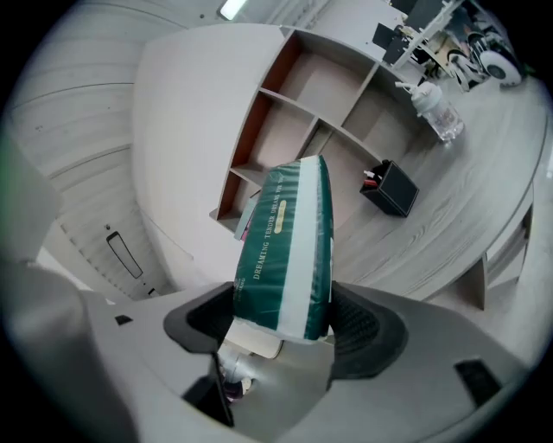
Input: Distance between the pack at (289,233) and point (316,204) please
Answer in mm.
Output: I get 28mm.
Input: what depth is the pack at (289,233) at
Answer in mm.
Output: About 88mm from the camera.
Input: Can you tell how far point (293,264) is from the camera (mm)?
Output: Maybe 77mm.
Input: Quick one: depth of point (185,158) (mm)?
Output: The depth is 705mm.
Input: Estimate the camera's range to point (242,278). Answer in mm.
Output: Approximately 84mm.
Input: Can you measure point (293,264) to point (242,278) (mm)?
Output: That's roughly 37mm.
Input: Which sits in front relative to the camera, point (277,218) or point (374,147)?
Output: Going with point (277,218).
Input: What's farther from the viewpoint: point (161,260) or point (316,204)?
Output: Point (161,260), I'd say.
